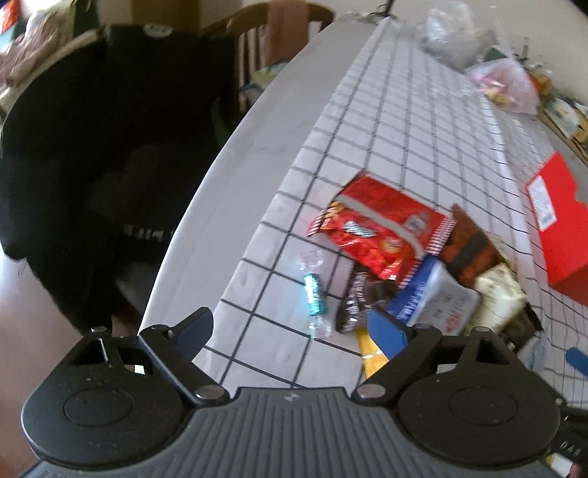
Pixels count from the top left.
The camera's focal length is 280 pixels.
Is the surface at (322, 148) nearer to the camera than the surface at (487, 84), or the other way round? surface at (322, 148)
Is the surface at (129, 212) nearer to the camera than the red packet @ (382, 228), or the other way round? red packet @ (382, 228)
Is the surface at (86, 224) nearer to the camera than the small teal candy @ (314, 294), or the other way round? small teal candy @ (314, 294)
